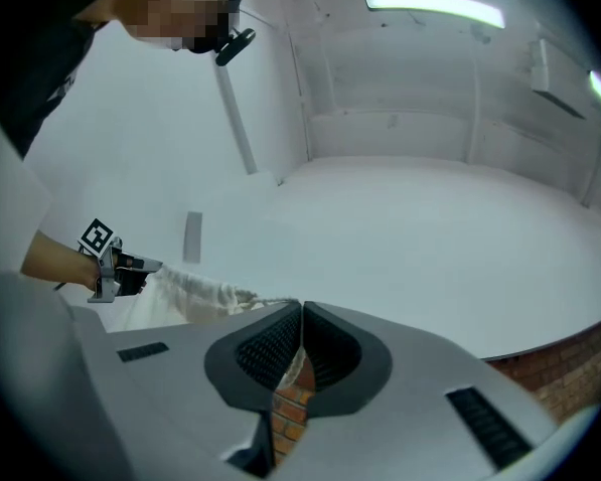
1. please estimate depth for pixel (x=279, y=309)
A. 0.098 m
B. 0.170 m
A
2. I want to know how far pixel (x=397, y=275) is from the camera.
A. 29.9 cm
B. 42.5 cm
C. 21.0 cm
B
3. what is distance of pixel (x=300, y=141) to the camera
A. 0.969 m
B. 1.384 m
B
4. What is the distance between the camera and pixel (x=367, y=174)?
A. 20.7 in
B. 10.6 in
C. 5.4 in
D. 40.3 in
D
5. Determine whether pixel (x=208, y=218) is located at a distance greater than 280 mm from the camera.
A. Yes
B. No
A
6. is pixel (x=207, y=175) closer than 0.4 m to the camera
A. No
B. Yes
A
